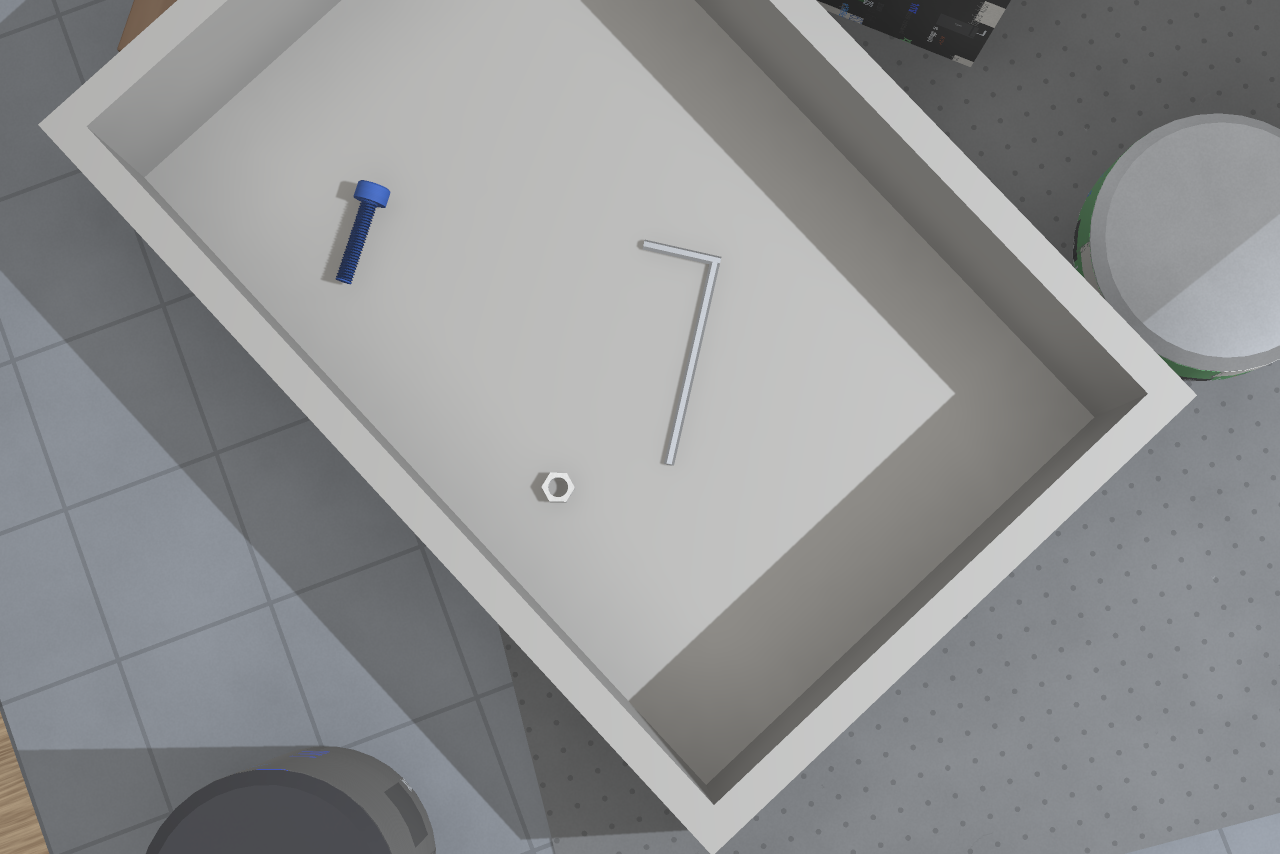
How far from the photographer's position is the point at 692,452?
0.678 metres

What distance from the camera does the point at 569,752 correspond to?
672 millimetres

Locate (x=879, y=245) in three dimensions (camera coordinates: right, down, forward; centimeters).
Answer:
(8.1, -6.2, 68.5)

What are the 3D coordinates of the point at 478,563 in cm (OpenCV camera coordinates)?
(-4.8, 4.1, 60.3)

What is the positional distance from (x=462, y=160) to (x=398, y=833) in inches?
9.08

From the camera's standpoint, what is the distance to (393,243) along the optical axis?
685 millimetres

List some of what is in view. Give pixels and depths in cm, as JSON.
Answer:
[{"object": "bolt", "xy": [361, 225], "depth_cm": 67.8}, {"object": "nut", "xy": [550, 480], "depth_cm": 67.2}]

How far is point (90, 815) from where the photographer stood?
671 mm

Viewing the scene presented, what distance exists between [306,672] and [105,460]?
0.099m

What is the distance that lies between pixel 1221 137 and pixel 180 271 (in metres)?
0.334

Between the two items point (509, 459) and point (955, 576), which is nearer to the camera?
point (955, 576)

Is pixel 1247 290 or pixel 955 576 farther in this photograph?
pixel 1247 290

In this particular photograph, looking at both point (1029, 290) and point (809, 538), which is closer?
point (1029, 290)

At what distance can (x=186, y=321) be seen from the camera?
68.7 cm

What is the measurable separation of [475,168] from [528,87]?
0.033 m

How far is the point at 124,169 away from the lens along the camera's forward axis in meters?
0.614

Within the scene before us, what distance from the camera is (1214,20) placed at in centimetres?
69.5

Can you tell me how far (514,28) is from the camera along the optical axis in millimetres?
692
